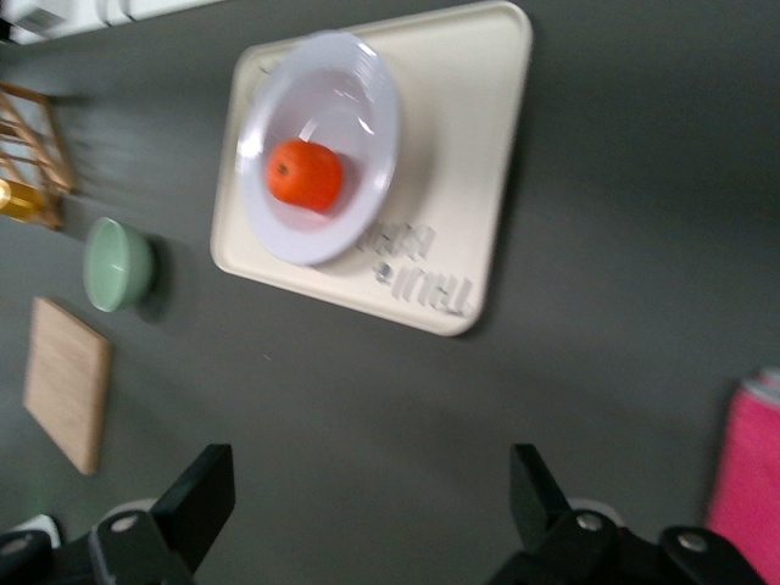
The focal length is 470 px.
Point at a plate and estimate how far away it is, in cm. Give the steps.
Position in the image: (332, 96)
Endpoints: (281, 259), (355, 37)
Size in pixels = sqrt((355 - 281)**2 + (259 - 37)**2) = 234 px
Real size ~ 22.0 cm
Distance from the camera = focal length * real size / size in pixels = 470 * 22.0 / 234 = 44.2 cm
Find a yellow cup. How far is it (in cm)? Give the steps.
Position in the image: (22, 201)
Endpoints: (16, 219), (24, 184)
Size in pixels = sqrt((24 - 16)**2 + (219 - 184)**2) = 36 px
Real size ~ 6.9 cm
Distance from the camera = focal length * real size / size in pixels = 470 * 6.9 / 36 = 90.1 cm
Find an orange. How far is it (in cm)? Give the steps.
Position in the image: (305, 170)
Endpoints: (268, 164), (340, 183)
Size in pixels = sqrt((340 - 268)**2 + (183 - 164)**2) = 74 px
Real size ~ 7.0 cm
Distance from the camera = focal length * real size / size in pixels = 470 * 7.0 / 74 = 44.5 cm
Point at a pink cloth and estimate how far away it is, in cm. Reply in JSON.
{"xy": [746, 500], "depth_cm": 26.0}
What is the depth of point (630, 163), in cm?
31.6
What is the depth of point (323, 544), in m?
0.474
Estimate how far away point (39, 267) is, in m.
1.013
